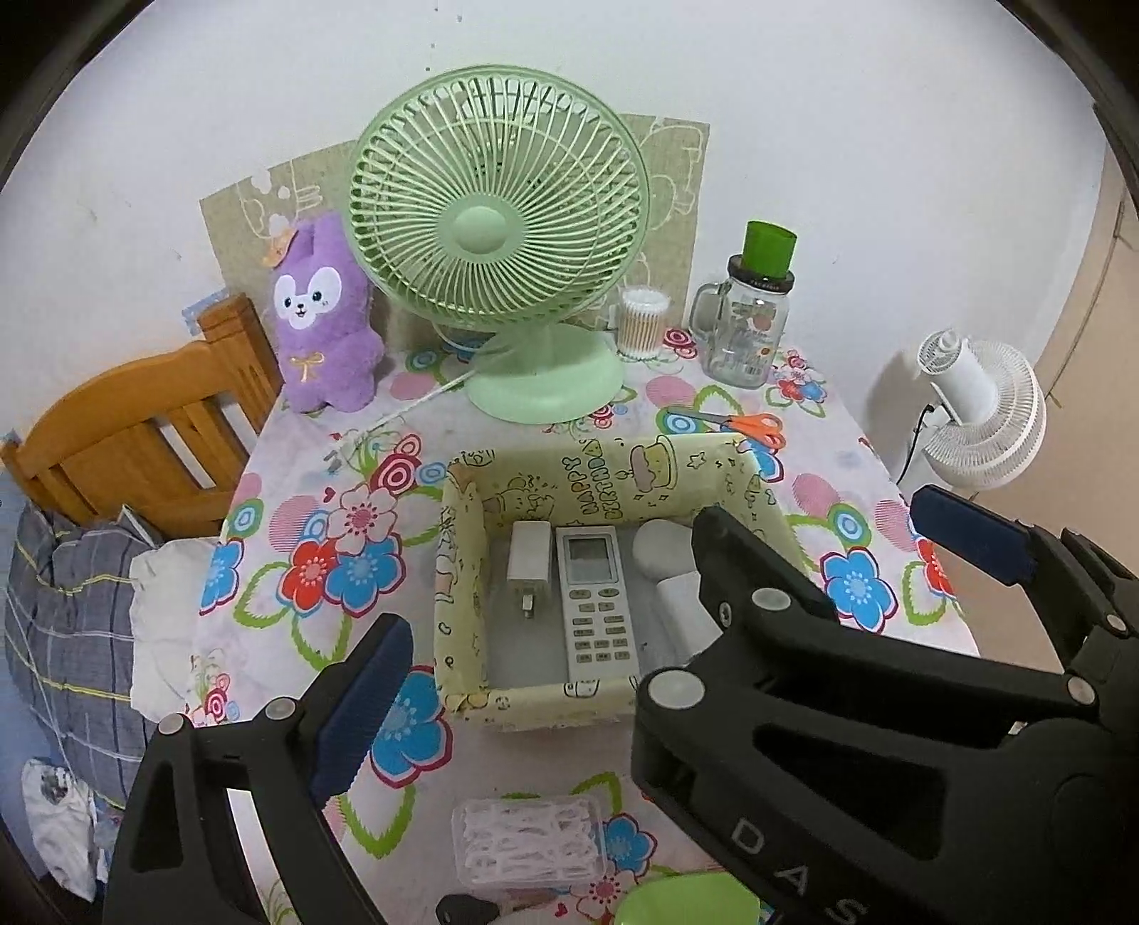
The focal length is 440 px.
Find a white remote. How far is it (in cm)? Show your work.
Location: (595, 598)
Endpoints: (562, 606), (628, 599)
Apparent span = √((628 − 562)² + (606 − 599)²) = 66 px
Actual span ≈ 4.4 cm
Depth = focal length × actual span / apparent span = 440 × 4.4 / 66 = 29.3 cm
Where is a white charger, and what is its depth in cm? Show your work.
Location: (532, 538)
Endpoints: (526, 617), (531, 521)
Apparent span = √((531 − 526)² + (617 − 521)²) = 96 px
Actual span ≈ 6.5 cm
Depth = focal length × actual span / apparent span = 440 × 6.5 / 96 = 29.8 cm
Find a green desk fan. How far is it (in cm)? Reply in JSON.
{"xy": [500, 188], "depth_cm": 20.9}
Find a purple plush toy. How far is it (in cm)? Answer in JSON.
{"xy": [329, 351], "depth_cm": 38.6}
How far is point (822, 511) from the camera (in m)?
0.357
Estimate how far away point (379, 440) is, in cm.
41.0
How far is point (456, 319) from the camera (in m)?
0.320
